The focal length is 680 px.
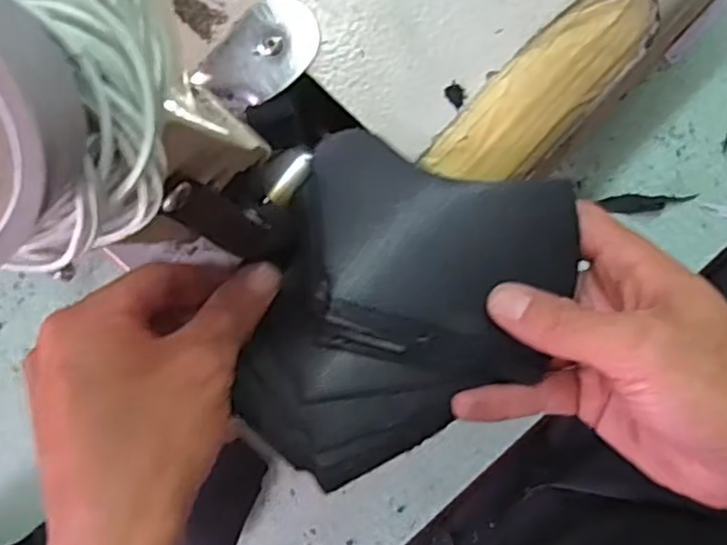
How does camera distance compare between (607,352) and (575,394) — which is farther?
(575,394)

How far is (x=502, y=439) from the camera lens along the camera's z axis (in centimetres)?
44.2

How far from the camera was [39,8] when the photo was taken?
0.364ft

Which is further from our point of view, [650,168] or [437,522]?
[437,522]

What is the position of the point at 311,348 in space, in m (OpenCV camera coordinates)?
(-0.021, 0.031, 0.277)

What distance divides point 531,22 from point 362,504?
320 mm

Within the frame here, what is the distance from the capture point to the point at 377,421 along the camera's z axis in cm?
27.7

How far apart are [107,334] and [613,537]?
1.094 ft

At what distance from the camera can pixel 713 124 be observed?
1.376 feet

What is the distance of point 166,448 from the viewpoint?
0.23 m

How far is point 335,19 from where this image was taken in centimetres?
29.1

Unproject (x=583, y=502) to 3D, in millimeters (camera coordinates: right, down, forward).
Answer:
(144, 150, 440)

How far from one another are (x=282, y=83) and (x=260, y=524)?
30.0 cm

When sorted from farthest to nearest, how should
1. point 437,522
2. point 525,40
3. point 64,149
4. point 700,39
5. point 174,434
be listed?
point 437,522, point 700,39, point 525,40, point 174,434, point 64,149

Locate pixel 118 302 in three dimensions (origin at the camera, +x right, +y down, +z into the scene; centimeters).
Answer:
(-9.0, 1.1, 25.1)

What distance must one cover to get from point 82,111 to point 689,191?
15.68 inches

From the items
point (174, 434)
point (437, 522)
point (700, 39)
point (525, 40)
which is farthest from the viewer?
point (437, 522)

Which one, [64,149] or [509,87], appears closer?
[64,149]

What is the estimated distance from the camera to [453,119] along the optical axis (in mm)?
291

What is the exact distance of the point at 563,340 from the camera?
250 millimetres

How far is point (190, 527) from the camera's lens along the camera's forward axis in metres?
0.44

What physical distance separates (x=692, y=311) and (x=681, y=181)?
8.47 inches
